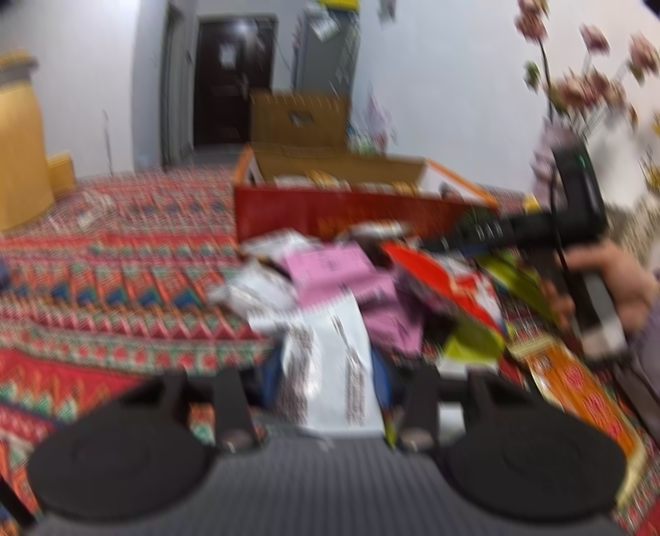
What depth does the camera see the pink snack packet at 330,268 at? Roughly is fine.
About 23 centimetres from the camera.

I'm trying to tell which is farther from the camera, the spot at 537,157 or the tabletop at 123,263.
The spot at 537,157 is deeper.

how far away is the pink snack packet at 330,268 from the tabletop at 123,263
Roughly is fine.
The distance is about 22 centimetres.

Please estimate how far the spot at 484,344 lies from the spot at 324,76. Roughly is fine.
I'd say 304 centimetres.

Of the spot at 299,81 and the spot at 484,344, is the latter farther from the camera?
no

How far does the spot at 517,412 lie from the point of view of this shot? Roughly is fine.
6 centimetres.

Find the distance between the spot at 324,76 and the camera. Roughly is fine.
Estimated at 253 centimetres.

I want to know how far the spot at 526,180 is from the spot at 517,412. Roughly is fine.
About 104 centimetres apart.

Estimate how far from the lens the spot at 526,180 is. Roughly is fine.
Approximately 83 centimetres.

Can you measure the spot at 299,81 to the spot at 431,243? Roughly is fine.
Straight line: 292 centimetres.

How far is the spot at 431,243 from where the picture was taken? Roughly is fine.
I'd estimate 27 centimetres.

